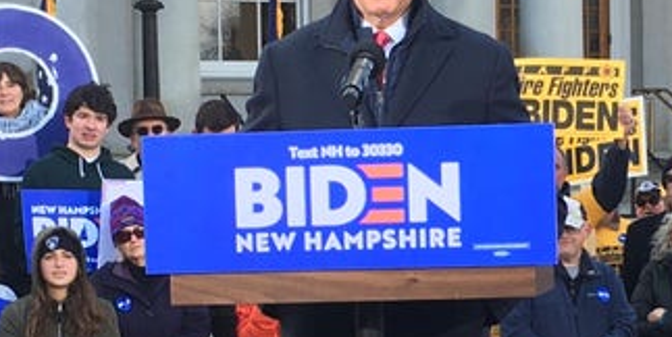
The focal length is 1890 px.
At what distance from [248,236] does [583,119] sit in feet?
33.0

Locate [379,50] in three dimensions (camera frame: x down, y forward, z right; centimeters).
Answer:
(-23, 377, 9)

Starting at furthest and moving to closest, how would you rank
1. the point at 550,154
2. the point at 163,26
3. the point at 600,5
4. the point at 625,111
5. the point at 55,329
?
the point at 600,5 → the point at 163,26 → the point at 625,111 → the point at 55,329 → the point at 550,154

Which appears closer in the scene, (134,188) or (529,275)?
(529,275)

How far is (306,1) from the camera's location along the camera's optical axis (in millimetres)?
27682

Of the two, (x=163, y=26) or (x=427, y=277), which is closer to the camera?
(x=427, y=277)

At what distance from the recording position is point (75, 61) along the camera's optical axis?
1030 cm

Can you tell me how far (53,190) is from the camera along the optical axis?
8.98 metres

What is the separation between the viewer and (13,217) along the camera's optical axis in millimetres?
9660

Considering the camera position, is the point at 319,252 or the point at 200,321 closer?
the point at 319,252

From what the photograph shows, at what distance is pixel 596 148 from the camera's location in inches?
535

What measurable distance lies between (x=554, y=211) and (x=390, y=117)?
1.47 ft

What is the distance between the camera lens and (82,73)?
10.3 meters

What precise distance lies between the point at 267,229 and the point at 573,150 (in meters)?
10.1

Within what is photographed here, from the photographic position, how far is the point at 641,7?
2919 cm

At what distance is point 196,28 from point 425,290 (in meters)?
18.8

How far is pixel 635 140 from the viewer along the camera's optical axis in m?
14.5

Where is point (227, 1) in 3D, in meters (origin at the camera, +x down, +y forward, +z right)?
(-2.45, 27.77, -1.58)

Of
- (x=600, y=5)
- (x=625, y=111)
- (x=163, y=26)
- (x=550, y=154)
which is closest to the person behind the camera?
(x=550, y=154)

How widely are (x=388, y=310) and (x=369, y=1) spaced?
0.64 m

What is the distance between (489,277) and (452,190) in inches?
7.2

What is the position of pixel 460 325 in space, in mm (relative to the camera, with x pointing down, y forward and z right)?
(322, 3873, 256)

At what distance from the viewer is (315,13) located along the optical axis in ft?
90.6
